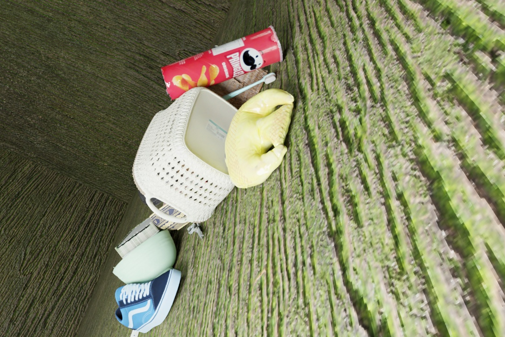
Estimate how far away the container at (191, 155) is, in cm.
80.7
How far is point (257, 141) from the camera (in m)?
0.634
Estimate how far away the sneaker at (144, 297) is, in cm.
85.9
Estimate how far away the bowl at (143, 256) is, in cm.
93.8
